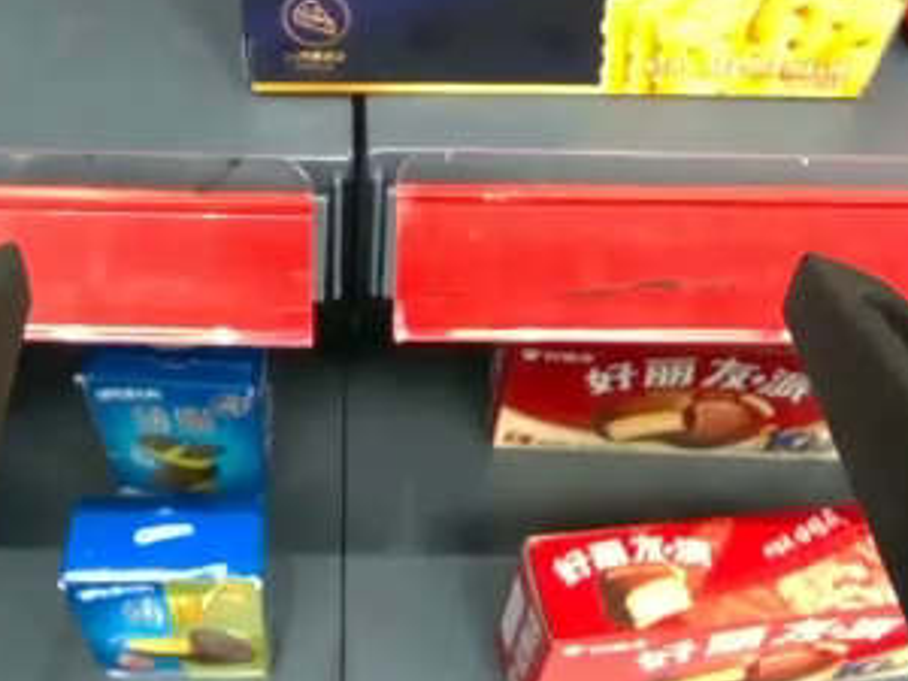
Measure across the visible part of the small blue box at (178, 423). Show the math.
True size: about 9.9 cm
Endpoints: (95, 423), (267, 423)
Size in the image = 267 - 95 = 172 px
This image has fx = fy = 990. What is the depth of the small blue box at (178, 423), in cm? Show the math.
Distance from the camera = focal length * true size / size in the image = 990 * 9.9 / 172 = 57.0 cm
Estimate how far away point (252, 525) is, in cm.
48.2
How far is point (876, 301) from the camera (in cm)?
11.0
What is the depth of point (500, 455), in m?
0.641
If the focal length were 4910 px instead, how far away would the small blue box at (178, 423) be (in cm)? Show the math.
Distance from the camera = focal length * true size / size in the image = 4910 * 9.9 / 172 = 282.6 cm
